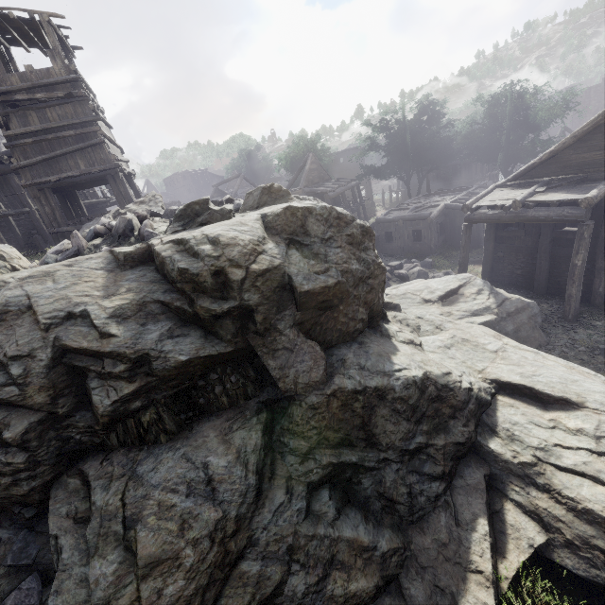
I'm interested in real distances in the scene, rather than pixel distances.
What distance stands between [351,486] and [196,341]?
420 cm

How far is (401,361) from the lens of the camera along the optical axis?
22.1 feet

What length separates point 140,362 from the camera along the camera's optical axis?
5.52 m

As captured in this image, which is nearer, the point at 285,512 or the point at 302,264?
the point at 285,512

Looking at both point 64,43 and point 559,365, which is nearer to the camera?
point 559,365

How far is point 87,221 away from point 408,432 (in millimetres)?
15521

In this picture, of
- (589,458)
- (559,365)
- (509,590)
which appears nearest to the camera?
(509,590)

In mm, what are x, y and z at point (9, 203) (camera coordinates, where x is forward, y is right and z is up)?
(18109, -17515, 5914)

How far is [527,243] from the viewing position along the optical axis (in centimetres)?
1442

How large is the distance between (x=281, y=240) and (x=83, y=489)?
19.8ft

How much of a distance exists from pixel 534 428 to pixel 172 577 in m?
7.11

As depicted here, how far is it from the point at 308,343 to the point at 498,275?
14440 mm

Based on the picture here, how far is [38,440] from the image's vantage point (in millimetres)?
5395

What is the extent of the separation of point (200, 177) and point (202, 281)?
244 ft

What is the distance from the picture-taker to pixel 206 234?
5895 mm

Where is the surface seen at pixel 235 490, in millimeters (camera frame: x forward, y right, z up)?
(5012, -1104, -3109)

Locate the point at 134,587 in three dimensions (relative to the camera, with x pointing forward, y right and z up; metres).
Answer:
(4.12, -2.29, -3.88)

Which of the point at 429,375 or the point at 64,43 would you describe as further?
the point at 64,43

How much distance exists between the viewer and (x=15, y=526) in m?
5.96

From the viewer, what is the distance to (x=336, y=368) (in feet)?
21.5

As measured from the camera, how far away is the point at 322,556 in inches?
195

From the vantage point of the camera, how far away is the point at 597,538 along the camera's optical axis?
488 centimetres

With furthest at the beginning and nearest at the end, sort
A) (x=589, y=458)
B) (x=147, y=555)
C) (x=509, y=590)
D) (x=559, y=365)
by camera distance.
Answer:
(x=559, y=365), (x=589, y=458), (x=509, y=590), (x=147, y=555)
